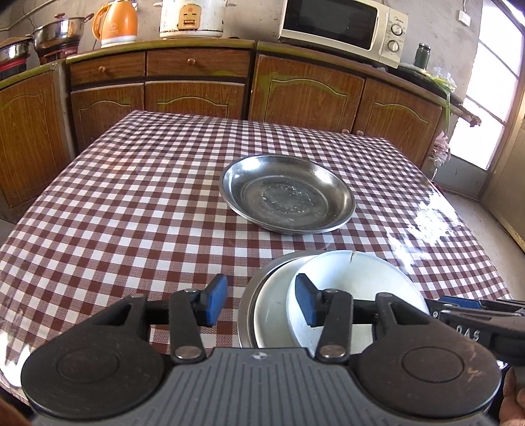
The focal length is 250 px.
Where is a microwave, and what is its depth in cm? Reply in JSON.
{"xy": [365, 29], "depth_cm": 59.6}
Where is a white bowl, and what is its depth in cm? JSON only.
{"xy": [356, 272], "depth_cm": 17.2}
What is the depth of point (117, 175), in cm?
37.8
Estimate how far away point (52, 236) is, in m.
0.249
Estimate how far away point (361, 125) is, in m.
0.772
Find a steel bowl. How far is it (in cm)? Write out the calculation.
Pixel: (287, 194)
Edges: (220, 181), (355, 208)
Span in the image = sqrt((355 - 220)**2 + (208 - 181)**2) = 138 px
True span ~ 20.2 cm
Distance = focal length * true span / span in the image = 250 * 20.2 / 138 = 36.6 cm
